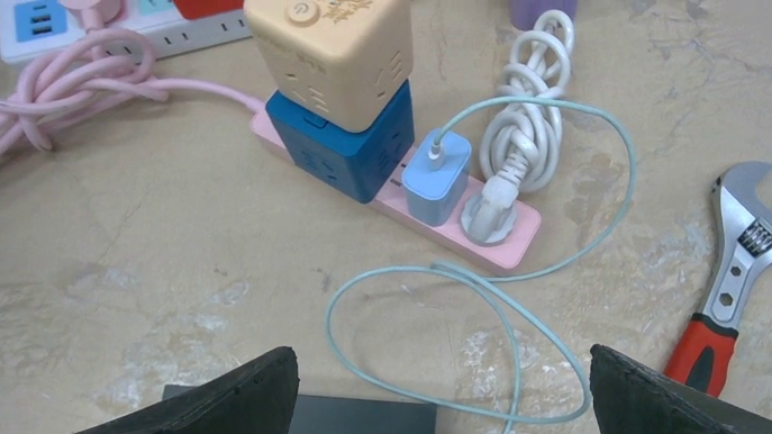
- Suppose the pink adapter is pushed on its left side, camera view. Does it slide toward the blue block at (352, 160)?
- no
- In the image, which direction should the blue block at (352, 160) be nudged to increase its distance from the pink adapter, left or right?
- left
